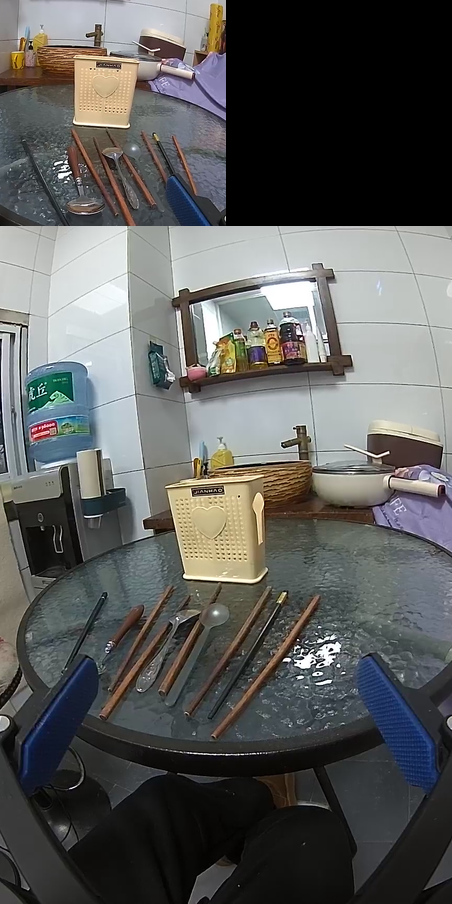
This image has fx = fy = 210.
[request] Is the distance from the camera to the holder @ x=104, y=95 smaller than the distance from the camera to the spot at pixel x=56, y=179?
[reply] no
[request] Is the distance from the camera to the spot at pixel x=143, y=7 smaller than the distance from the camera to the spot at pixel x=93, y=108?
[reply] no
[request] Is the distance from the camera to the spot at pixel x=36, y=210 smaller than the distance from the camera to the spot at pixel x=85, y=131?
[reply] yes
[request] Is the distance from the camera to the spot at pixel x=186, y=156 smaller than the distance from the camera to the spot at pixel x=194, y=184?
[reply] no
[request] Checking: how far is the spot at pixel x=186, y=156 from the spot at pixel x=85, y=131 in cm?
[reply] 22.5 centimeters
